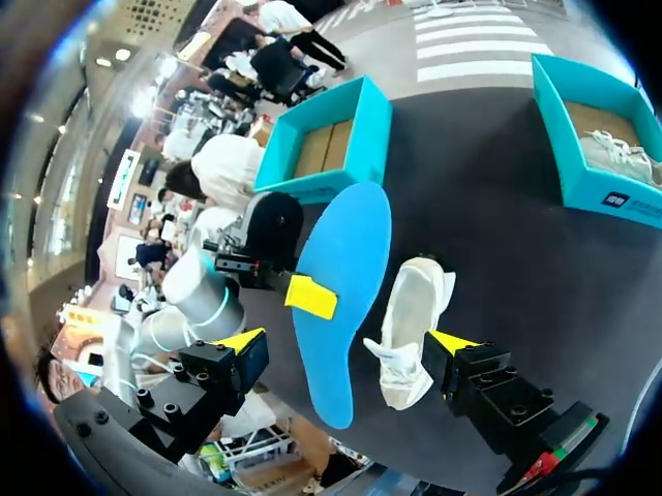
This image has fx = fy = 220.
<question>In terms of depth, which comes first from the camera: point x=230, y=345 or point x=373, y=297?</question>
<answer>point x=230, y=345</answer>
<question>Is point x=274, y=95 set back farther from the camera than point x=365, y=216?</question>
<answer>yes</answer>
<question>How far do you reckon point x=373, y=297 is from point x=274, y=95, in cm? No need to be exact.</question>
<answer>264</answer>
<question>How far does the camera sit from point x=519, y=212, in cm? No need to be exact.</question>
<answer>30</answer>
